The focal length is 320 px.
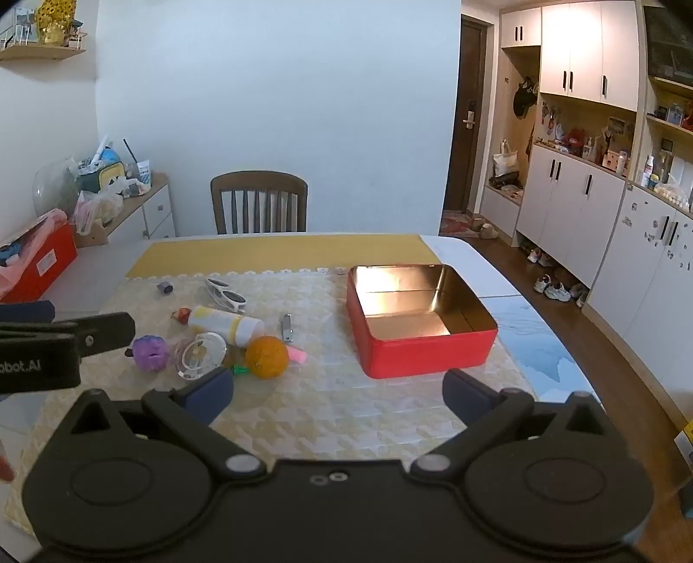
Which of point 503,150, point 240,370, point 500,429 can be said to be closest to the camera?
point 500,429

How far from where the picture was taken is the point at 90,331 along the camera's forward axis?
0.382ft

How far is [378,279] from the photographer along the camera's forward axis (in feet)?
1.71

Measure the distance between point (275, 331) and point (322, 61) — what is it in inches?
45.17

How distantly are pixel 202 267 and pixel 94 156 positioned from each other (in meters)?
0.89

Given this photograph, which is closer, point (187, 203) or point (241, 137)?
point (241, 137)

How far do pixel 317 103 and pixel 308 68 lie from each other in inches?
6.36

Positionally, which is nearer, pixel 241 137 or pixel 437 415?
pixel 437 415

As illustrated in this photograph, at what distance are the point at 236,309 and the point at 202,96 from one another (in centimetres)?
107.4

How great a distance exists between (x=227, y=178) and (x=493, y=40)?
111.30 inches

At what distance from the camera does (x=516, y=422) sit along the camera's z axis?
7.1 centimetres

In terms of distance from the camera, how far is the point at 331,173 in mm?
1322

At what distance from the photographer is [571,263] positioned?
1.85 metres

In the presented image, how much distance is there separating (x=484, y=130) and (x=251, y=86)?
96.09 inches

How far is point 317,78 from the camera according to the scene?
3.537ft

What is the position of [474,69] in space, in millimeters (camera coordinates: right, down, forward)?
(1297, -2183, 2341)

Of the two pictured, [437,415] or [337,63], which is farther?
[337,63]

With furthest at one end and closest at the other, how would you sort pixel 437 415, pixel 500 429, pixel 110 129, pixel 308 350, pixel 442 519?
pixel 110 129
pixel 308 350
pixel 437 415
pixel 500 429
pixel 442 519

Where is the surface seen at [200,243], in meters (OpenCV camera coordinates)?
(-0.324, -0.124, 0.698)

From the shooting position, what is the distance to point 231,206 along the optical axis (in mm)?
1297

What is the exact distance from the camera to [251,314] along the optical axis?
0.49 m

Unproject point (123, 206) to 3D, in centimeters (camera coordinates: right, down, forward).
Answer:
(-71.4, -29.7, 86.0)

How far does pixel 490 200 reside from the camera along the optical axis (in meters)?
2.81
